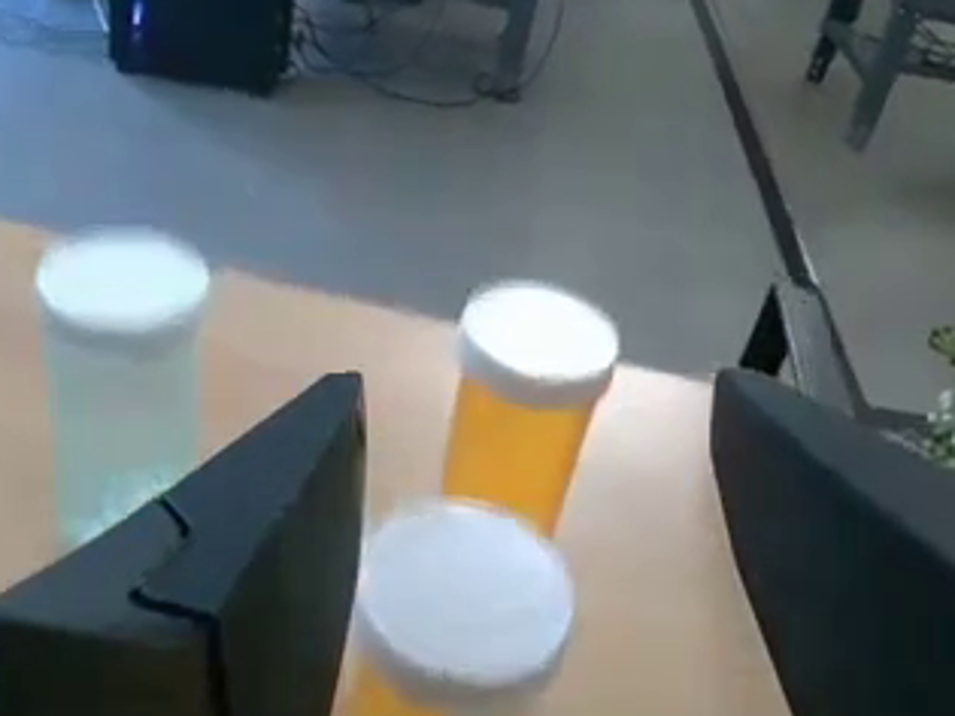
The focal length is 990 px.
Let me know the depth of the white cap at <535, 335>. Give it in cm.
16.4
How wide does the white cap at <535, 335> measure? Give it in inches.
1.0
